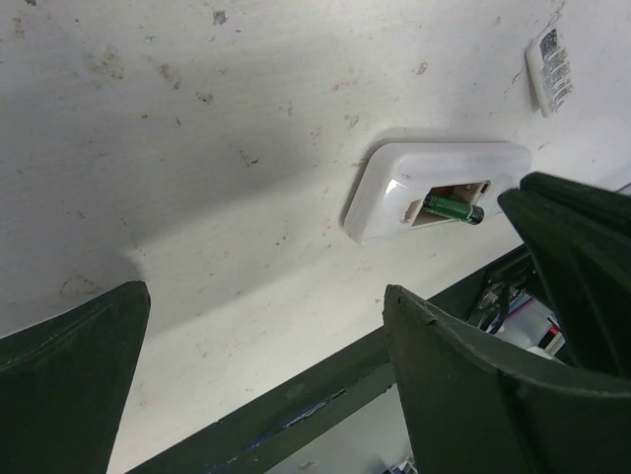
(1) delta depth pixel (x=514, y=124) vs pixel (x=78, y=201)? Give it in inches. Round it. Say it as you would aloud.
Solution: five inches
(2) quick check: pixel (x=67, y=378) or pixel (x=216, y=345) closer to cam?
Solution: pixel (x=67, y=378)
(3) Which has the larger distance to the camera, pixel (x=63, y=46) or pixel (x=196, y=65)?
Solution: pixel (x=196, y=65)
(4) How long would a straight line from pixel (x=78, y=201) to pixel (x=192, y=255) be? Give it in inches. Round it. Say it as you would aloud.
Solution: two inches
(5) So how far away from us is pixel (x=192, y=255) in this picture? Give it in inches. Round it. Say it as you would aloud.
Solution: six inches
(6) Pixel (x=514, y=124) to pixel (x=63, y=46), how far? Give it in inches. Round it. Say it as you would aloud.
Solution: nine inches
